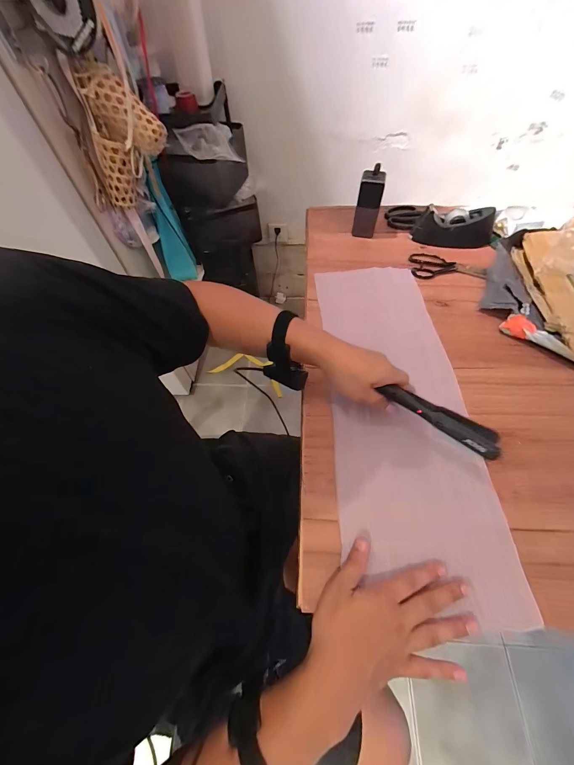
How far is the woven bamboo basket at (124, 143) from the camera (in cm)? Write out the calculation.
Opposite edges: (86, 59), (125, 209)
Real size ≈ 35.5 cm
Size in pixels = √((125 - 86)² + (209 - 59)²) = 155 px
Focal length ≈ 290 px
Distance = focal length × real size / size in pixels = 290 × 35.5 / 155 = 66.4 cm
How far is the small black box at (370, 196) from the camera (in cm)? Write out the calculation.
Opposite edges: (377, 163), (362, 238)
Real size ≈ 18.0 cm
Size in pixels = √((377 - 362)² + (238 - 163)²) = 76 px
Distance = focal length × real size / size in pixels = 290 × 18.0 / 76 = 68.7 cm
